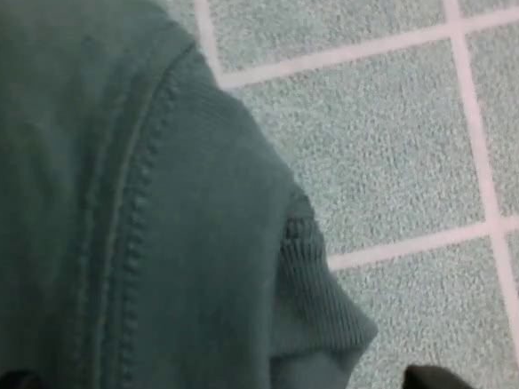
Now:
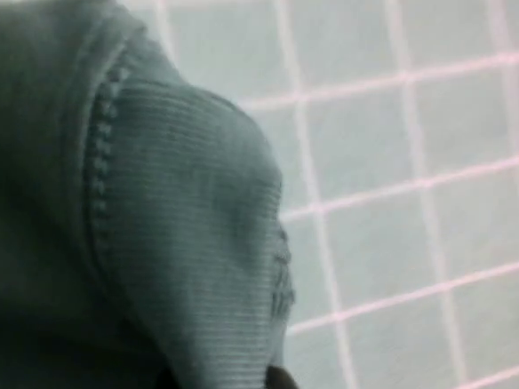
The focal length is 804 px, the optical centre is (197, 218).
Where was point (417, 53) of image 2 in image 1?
out of view
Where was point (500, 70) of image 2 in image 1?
out of view
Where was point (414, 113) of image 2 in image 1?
out of view
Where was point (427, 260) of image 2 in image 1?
out of view
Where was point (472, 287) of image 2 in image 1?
out of view
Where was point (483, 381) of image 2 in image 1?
out of view
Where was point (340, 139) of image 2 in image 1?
out of view
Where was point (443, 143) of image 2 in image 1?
out of view
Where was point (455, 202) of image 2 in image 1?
out of view
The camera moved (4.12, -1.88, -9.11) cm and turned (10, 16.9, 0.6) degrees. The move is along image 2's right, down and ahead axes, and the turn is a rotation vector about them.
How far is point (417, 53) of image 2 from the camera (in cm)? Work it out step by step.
In image 1: out of view, so can't triangulate
Estimated depth ≈ 33.2 cm
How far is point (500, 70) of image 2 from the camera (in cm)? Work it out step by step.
In image 1: out of view, so can't triangulate
Estimated depth ≈ 34.5 cm
